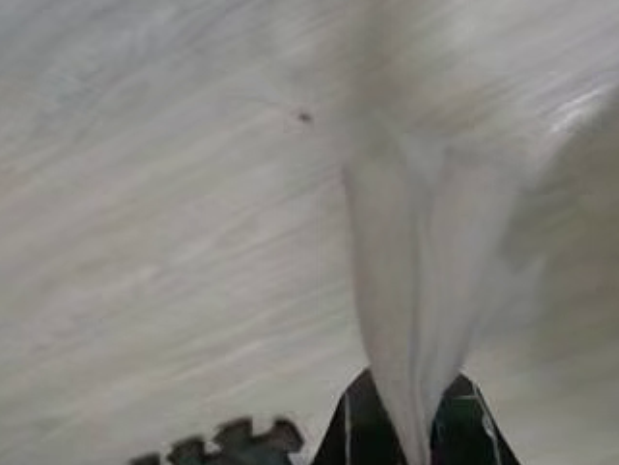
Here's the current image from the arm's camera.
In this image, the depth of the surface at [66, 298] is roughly 690 millimeters.
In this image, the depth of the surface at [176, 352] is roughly 677 millimeters.
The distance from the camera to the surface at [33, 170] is 677 millimeters.
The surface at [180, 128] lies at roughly 627 millimeters from the camera.
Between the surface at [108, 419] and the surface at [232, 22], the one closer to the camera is the surface at [232, 22].
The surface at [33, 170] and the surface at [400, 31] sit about 328 millimeters from each other.
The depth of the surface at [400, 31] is 563 millimeters.
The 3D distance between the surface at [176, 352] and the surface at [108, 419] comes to 97 millimeters.
